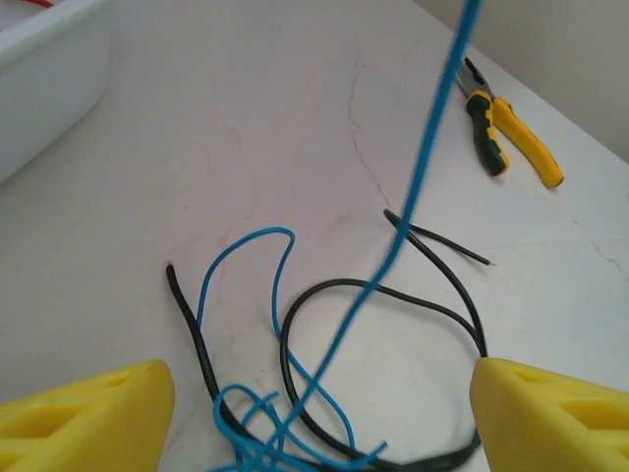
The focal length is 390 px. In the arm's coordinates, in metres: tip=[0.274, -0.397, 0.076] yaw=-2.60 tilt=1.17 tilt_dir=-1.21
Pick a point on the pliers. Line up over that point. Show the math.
Pliers: at (529, 147)
Spot straight below the gripper: (261, 430)
Error right in the image ~ 0.207 m
Error up in the image ~ 0.227 m
Image right, in the arm's axes = (cos(yaw), sin(yaw)) = (cos(-2.60), sin(-2.60)) = (-0.857, -0.516)
Image up, in the arm's axes = (-sin(yaw), cos(yaw)) = (0.516, -0.857)
Move = error right * image right + error up * image up = 0.207 * (-0.857, -0.516) + 0.227 * (0.516, -0.857) = (-0.060, -0.301) m
Goal = tip + move = (0.274, -0.397) + (-0.060, -0.301) = (0.214, -0.698) m
Length of the move = sqrt((-0.060)**2 + (-0.301)**2) = 0.307 m
Lined up before the move (within 0.02 m)? 0.307 >= 0.02, so no
